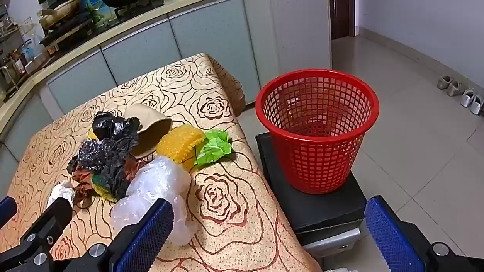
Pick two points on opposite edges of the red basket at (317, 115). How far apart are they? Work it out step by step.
Actual span ≈ 21.9 cm
Opposite edges: (300, 70), (348, 173)
Span in the image = √((348 - 300)² + (173 - 70)²) = 114 px
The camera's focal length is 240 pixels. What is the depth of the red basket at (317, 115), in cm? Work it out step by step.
Distance = focal length × actual span / span in the image = 240 × 21.9 / 114 = 46.1 cm
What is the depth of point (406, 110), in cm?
130.1
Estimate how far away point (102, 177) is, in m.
0.24
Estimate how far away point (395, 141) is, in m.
1.14
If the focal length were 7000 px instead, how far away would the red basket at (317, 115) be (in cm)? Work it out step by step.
Distance = focal length × actual span / span in the image = 7000 × 21.9 / 114 = 1344.7 cm
